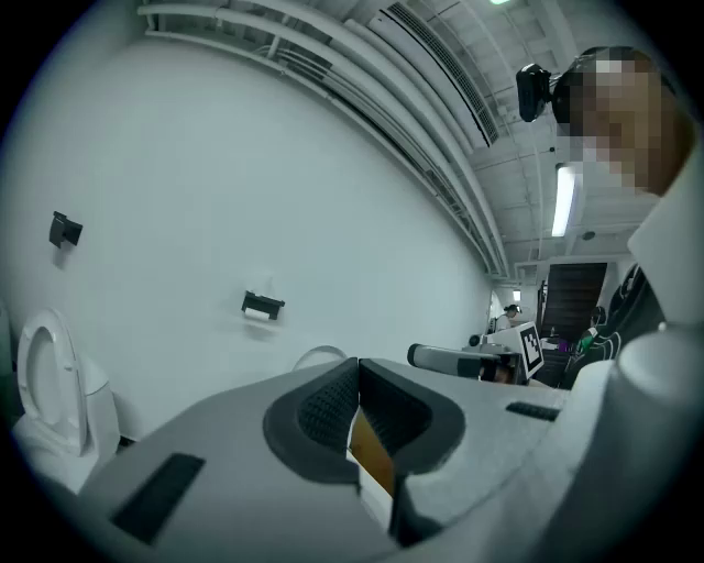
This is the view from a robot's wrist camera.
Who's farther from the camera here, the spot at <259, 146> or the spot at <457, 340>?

the spot at <457, 340>

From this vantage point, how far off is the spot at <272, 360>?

about 72.5 cm

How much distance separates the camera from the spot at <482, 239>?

about 206.6 cm

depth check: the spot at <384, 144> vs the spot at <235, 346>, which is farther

the spot at <384, 144>

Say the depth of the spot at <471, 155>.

about 125.1 cm

